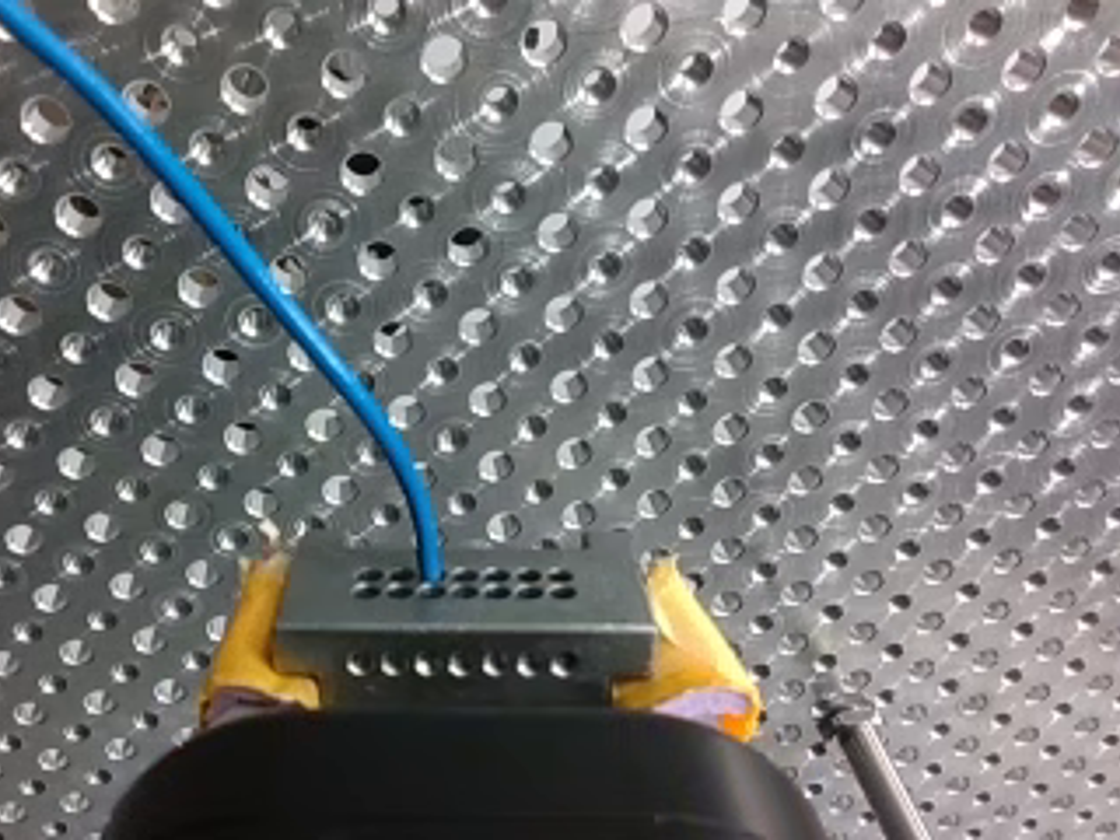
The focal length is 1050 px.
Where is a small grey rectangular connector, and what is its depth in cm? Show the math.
Position in the image: (523, 635)
Opposite edges: (277, 628), (652, 619)
Span in pixels = √((652 - 277)² + (628 - 619)²) = 375 px
Actual span ≈ 4.3 cm
Depth = focal length · actual span / span in pixels = 1050 · 4.3 / 375 = 12.0 cm
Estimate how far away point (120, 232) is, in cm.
22.4
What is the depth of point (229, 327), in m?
0.238
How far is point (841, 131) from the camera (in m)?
0.225
